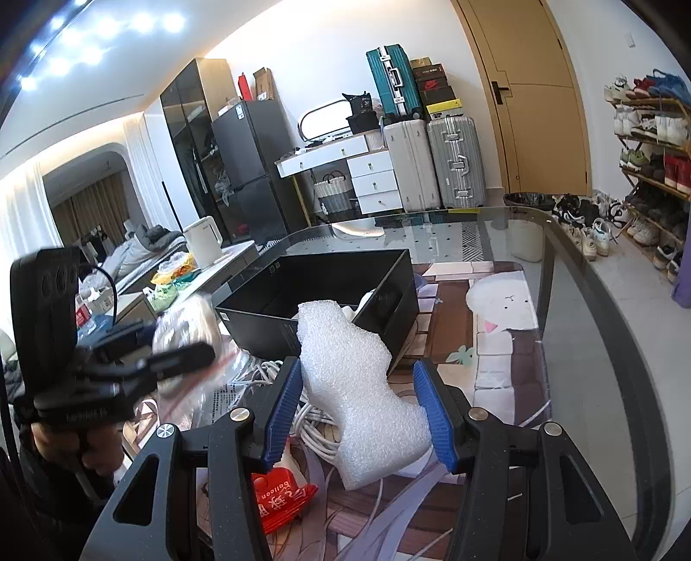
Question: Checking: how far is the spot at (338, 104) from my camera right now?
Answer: about 74.3 inches

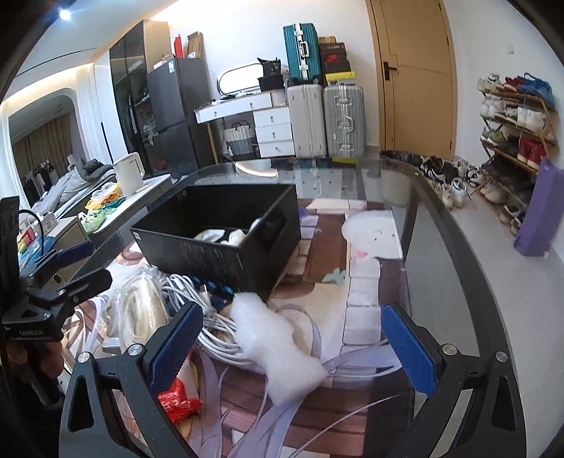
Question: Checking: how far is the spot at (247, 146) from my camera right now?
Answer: about 79.0 inches

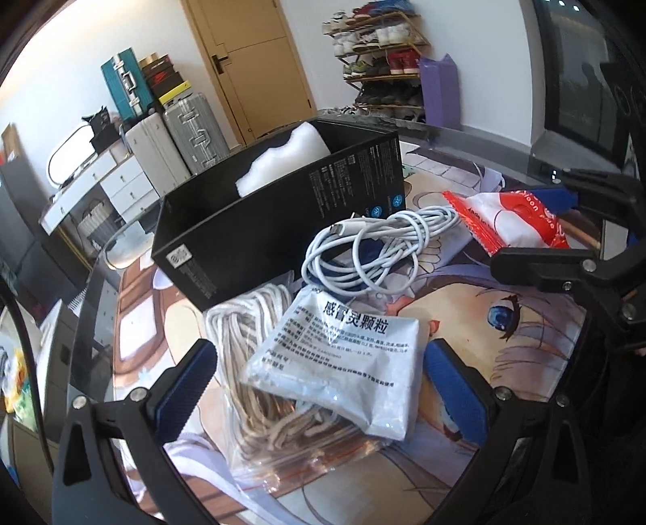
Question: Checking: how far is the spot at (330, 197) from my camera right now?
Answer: about 6.1 inches

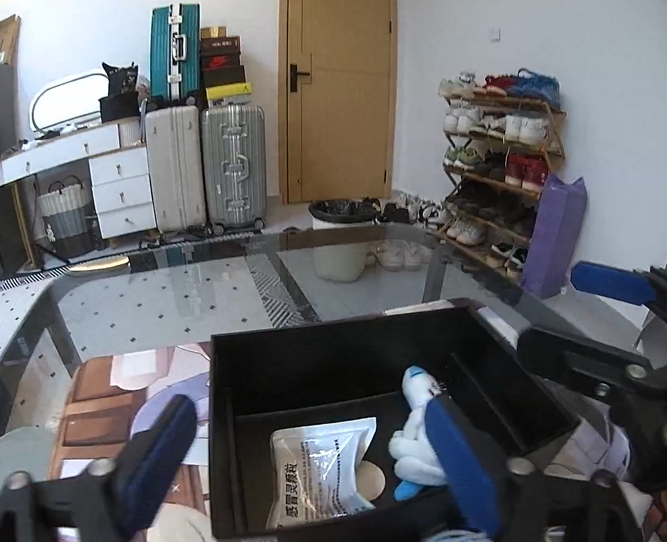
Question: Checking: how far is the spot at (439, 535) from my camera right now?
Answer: about 4.6 inches

